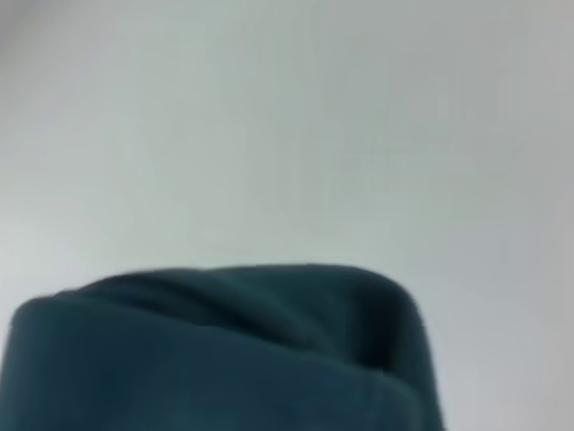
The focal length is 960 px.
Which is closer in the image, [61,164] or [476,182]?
[476,182]

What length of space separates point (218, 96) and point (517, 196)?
179 millimetres

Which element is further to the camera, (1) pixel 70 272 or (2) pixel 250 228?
(1) pixel 70 272

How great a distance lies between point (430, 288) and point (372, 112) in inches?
3.27

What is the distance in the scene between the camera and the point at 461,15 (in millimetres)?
353

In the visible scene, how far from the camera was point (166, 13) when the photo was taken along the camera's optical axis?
50.8cm

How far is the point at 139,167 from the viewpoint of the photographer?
471 mm

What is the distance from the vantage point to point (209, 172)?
0.427m

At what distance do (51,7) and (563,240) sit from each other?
0.429m

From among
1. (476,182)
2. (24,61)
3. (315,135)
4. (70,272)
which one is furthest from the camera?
(24,61)

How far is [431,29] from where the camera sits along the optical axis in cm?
36.2

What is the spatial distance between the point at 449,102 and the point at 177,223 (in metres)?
0.145

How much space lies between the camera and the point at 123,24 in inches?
21.18

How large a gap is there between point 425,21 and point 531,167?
8.6 centimetres

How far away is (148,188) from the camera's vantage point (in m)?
0.459

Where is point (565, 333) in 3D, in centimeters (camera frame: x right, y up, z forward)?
(7.7, -3.3, 27.7)

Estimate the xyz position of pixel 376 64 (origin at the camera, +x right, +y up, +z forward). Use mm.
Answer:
(34, 59, 376)

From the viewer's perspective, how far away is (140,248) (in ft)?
1.463

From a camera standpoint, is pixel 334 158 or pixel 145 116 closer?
pixel 334 158

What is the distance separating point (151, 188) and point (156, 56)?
3.23 inches

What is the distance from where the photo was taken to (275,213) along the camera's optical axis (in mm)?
383

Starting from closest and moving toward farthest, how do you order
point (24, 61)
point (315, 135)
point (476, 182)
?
point (476, 182)
point (315, 135)
point (24, 61)

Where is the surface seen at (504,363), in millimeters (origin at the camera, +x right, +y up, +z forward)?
(63, -43, 286)
